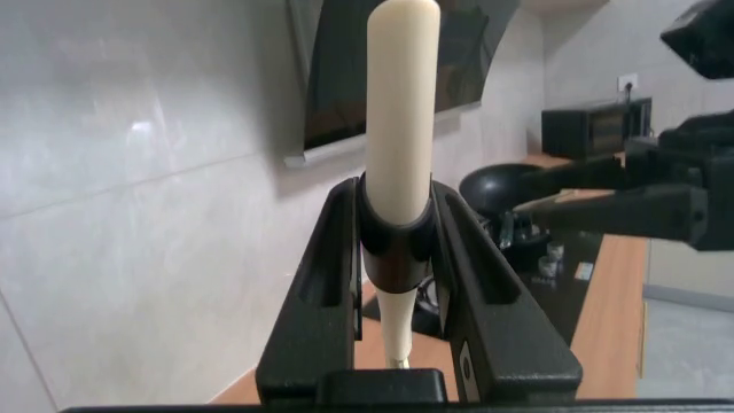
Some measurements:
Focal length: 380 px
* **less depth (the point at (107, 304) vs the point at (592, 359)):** point at (107, 304)
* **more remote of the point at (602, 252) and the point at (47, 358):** point at (602, 252)
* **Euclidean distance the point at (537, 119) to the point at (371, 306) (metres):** 1.67
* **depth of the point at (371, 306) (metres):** 0.85
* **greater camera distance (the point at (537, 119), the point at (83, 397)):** point at (537, 119)
